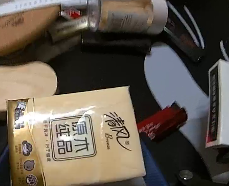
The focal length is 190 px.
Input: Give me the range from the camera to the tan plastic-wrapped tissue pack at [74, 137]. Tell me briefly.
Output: Maybe 9.5 cm.
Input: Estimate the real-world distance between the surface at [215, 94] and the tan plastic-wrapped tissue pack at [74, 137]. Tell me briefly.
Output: Estimated: 9.4 cm.
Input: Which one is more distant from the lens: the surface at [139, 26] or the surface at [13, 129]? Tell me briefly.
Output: The surface at [139, 26], I'd say.
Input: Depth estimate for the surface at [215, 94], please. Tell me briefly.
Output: Maybe 11.8 cm.
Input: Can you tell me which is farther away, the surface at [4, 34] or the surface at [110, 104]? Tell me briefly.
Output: The surface at [4, 34] is farther.
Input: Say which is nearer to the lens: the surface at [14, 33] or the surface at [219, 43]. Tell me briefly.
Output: Closer: the surface at [14, 33]
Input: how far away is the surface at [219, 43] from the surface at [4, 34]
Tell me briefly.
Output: It comes to 27.6 cm.
